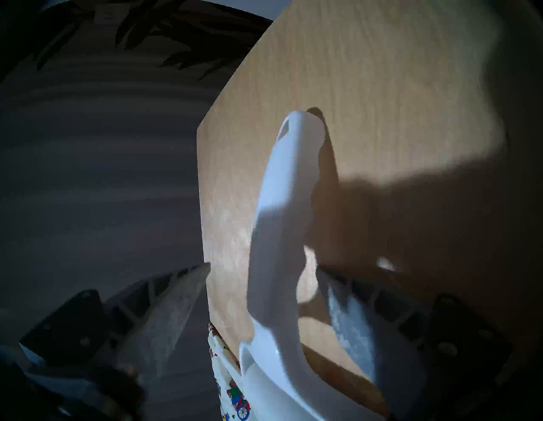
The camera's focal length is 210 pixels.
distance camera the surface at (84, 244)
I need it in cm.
74.7cm

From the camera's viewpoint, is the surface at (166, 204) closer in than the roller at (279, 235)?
No

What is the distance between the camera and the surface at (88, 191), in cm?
73.3cm

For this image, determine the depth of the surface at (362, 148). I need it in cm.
8.6cm

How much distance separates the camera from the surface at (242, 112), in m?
0.188m

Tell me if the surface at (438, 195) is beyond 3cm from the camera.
Yes

